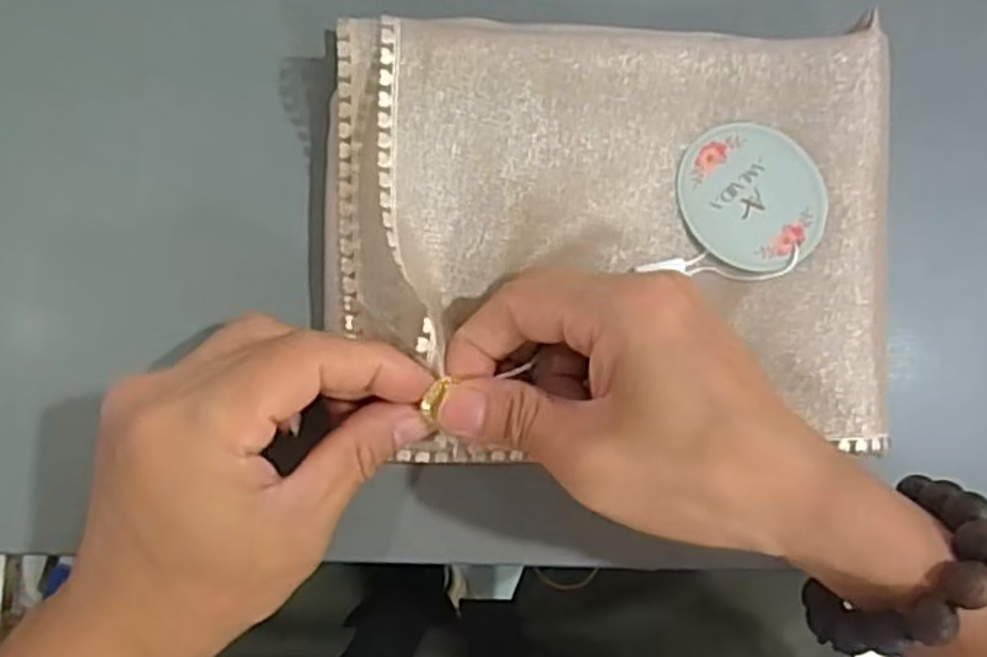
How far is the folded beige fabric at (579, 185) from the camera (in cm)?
30.6
